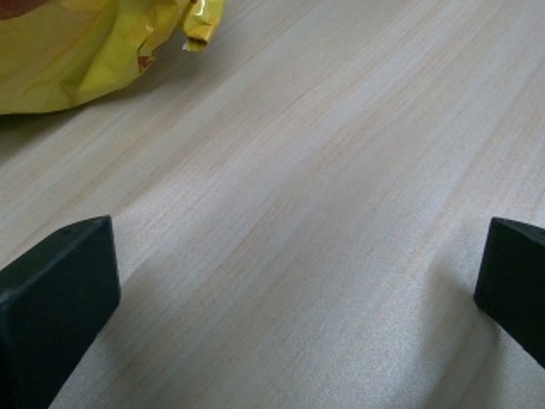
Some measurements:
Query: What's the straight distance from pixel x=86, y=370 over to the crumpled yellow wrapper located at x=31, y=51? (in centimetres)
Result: 8
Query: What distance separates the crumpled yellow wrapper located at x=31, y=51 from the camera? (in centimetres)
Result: 9
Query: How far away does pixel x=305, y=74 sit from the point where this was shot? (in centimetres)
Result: 13
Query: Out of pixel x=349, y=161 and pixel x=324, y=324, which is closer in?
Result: pixel x=324, y=324
